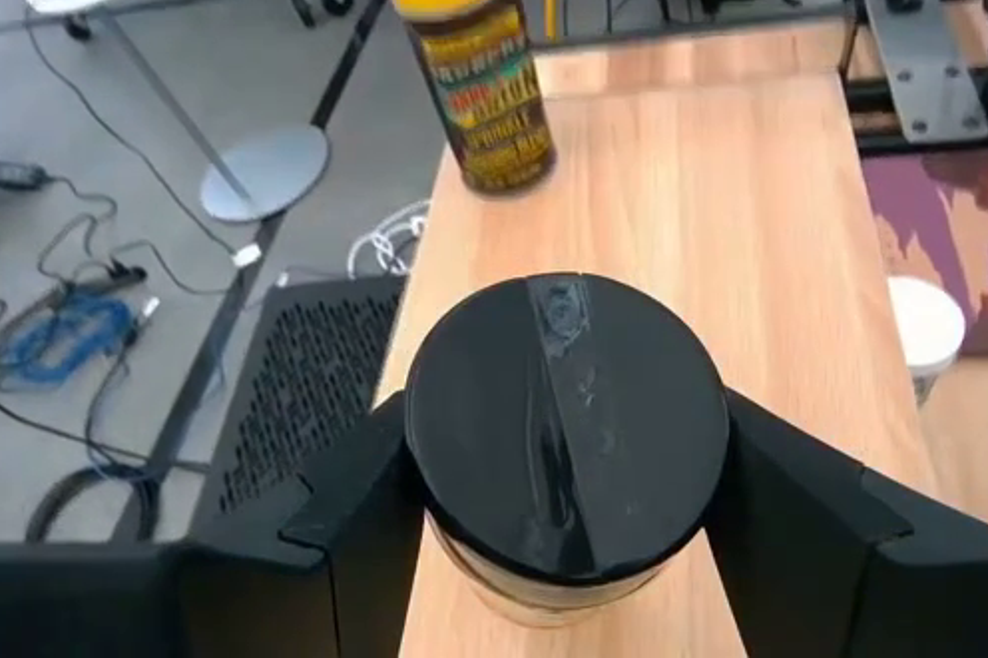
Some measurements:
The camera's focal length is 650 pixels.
Query: The black lid: how wide?
A. 9 cm
B. 4 cm
Result: B.
